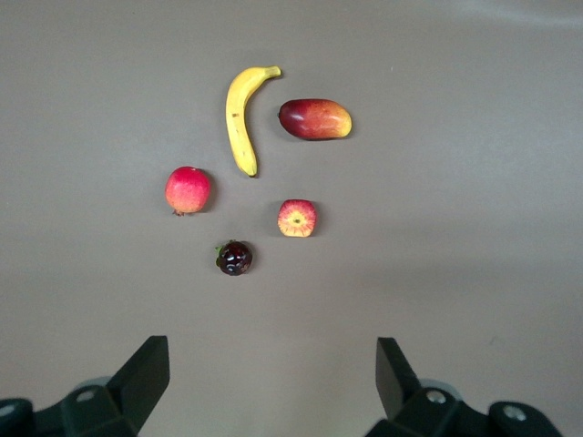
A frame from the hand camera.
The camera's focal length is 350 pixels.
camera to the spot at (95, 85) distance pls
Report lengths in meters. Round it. Roughly 0.63m from the viewpoint.
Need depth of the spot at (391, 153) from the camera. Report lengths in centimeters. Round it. It's 62cm away.
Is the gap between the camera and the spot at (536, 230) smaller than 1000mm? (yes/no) Yes.
